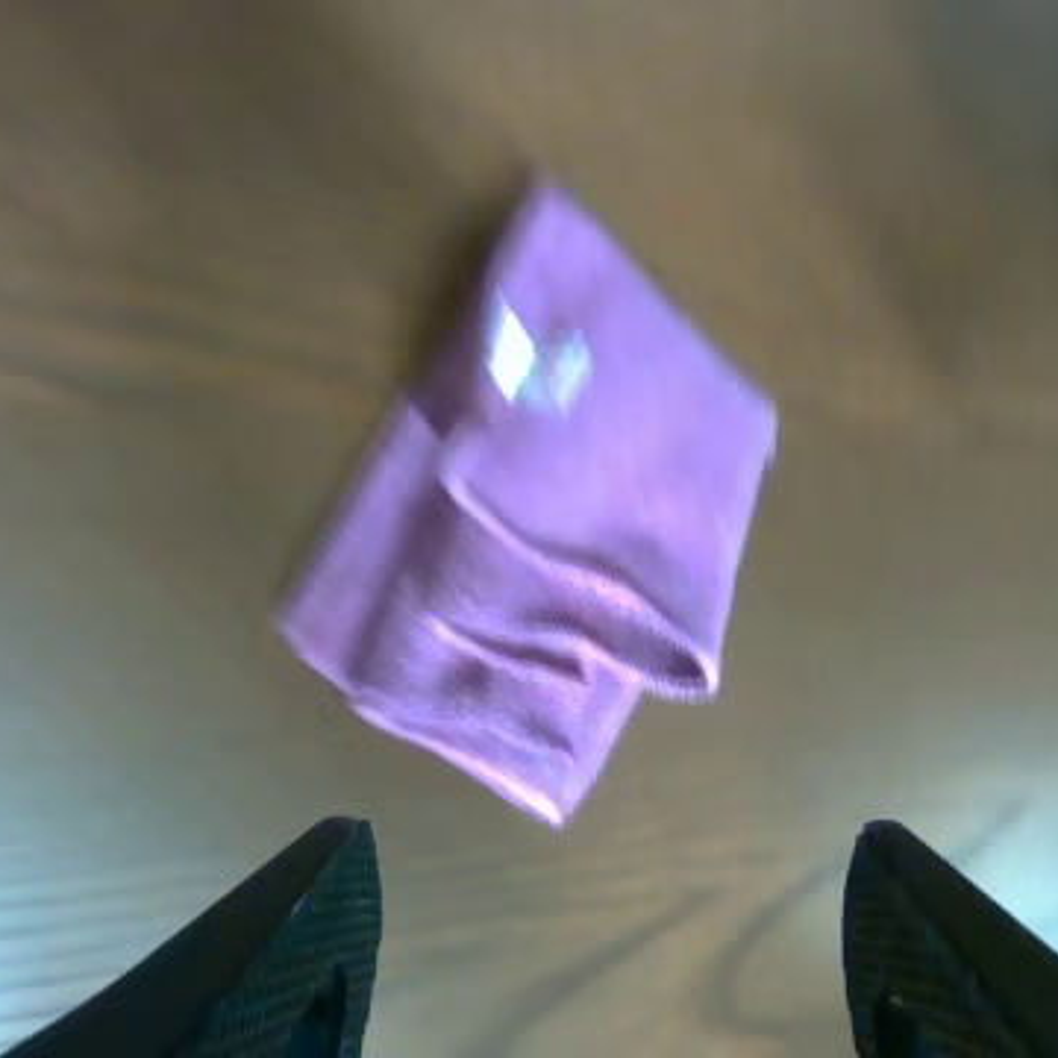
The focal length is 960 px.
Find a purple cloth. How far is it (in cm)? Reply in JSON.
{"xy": [515, 592], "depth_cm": 28.2}
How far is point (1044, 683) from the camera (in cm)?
47.3
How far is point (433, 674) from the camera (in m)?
0.28
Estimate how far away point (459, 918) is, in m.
0.32
